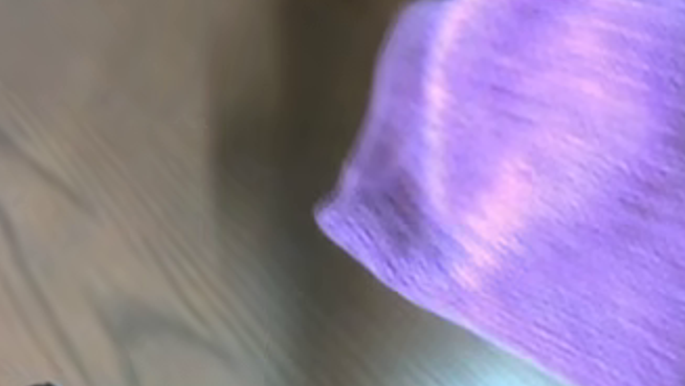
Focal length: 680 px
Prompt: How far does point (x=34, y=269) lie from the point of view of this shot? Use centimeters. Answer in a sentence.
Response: The depth of point (x=34, y=269) is 44.0 centimeters.

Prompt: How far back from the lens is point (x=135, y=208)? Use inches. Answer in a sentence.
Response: Point (x=135, y=208) is at a depth of 15.6 inches.

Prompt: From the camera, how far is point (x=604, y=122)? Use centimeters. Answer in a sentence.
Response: Point (x=604, y=122) is at a depth of 20.5 centimeters.

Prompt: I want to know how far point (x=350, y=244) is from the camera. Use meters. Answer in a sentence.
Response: Point (x=350, y=244) has a depth from the camera of 0.260 meters.

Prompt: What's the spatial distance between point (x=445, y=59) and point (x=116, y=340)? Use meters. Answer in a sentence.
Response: distance from point (x=445, y=59) to point (x=116, y=340) is roughly 0.253 meters

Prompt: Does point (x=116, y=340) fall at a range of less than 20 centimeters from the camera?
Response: No

